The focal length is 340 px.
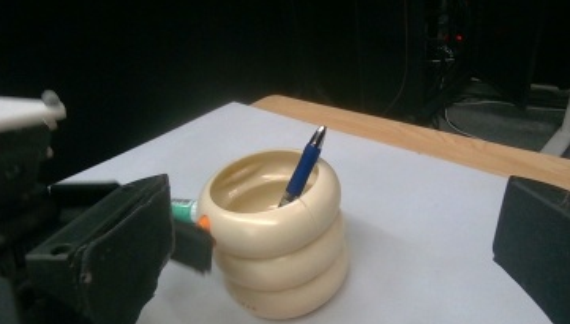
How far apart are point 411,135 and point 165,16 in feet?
2.970

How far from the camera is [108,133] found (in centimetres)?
100.5

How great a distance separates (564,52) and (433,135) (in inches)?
66.25

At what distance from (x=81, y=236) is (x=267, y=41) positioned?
1.496 m

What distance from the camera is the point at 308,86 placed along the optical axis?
1.653 m

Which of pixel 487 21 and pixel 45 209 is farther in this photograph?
pixel 487 21

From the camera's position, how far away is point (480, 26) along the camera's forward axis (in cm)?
174.6

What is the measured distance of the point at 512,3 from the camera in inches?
57.02

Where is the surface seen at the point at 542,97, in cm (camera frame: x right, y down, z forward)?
(135.8, -34.2, 175.5)

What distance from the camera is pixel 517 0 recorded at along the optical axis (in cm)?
141.1

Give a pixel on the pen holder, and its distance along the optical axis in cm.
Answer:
(273, 234), 20.6 cm

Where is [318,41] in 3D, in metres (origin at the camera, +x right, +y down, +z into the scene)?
(0.150, -0.537, 1.545)

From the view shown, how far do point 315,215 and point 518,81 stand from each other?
1.659m

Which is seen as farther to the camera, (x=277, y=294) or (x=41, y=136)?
(x=277, y=294)

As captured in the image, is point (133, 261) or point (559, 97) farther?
point (559, 97)

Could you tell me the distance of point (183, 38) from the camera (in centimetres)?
114.7

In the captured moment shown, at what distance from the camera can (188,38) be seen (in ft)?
3.810

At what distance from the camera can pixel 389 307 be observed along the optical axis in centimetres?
24.5
